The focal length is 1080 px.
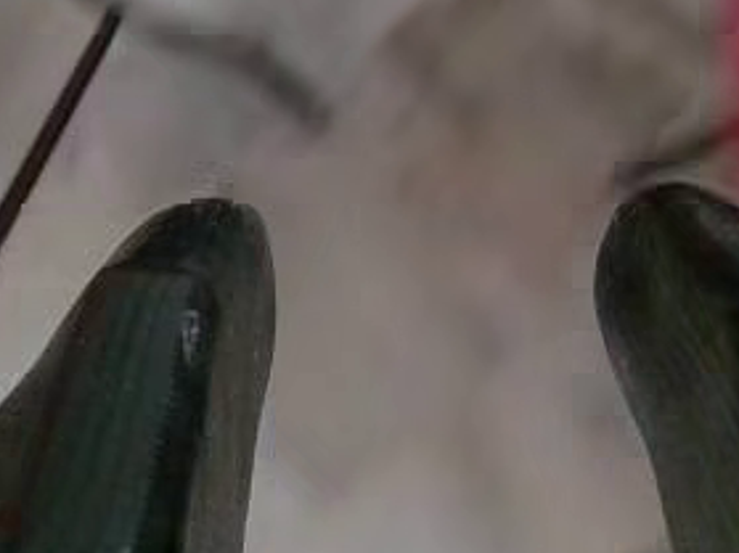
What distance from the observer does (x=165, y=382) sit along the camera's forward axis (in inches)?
2.61

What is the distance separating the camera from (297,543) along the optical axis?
33.95 inches

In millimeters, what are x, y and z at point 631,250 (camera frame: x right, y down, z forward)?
(25, -3, 104)

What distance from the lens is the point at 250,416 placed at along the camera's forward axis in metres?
0.090

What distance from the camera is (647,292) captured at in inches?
3.85

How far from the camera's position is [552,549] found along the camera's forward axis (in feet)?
2.847

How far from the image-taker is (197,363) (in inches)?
2.69

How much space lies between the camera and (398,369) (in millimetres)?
949

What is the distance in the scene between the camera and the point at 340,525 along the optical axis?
871 mm

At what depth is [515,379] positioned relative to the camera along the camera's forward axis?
946mm
